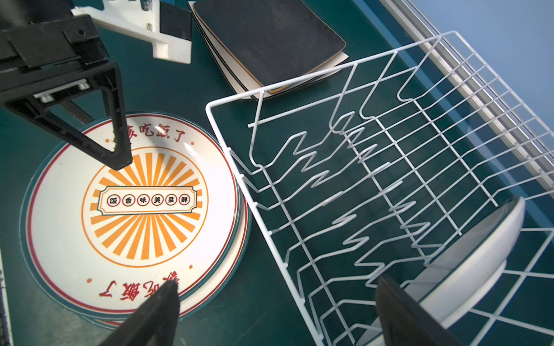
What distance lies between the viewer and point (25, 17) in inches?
5.08

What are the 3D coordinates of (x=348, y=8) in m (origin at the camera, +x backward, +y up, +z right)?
(-0.519, 0.372, 0.171)

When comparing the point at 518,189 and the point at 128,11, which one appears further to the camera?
the point at 518,189

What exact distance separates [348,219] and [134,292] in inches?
10.10

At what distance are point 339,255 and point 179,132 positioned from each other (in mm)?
251

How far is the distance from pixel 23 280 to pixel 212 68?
0.33 meters

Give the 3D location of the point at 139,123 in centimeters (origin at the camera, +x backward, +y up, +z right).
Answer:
(-25.3, 5.5, -16.1)

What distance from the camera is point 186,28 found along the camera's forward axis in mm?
195

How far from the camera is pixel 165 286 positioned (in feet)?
0.29

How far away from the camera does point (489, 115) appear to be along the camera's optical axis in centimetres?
37.9

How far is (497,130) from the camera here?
1.237ft

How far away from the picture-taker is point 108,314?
0.656 ft

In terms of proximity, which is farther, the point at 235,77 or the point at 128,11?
the point at 235,77

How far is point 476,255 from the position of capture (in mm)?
142

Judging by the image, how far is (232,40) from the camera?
343 mm

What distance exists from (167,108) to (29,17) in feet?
0.61

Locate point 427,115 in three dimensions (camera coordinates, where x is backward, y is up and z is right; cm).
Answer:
(-42.0, 10.2, 28.5)

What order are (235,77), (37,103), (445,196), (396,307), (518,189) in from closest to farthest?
(396,307) < (37,103) < (235,77) < (445,196) < (518,189)

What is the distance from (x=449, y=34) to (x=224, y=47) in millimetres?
419

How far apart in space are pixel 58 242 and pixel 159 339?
205 millimetres

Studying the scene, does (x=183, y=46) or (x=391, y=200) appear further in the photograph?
(x=391, y=200)

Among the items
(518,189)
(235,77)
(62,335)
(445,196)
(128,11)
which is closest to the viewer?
(128,11)

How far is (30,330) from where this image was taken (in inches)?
8.20
